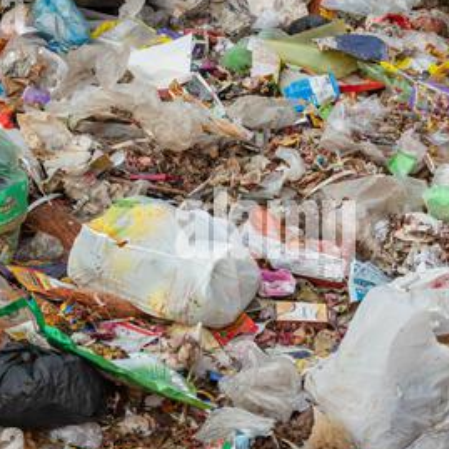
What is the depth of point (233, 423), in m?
3.406
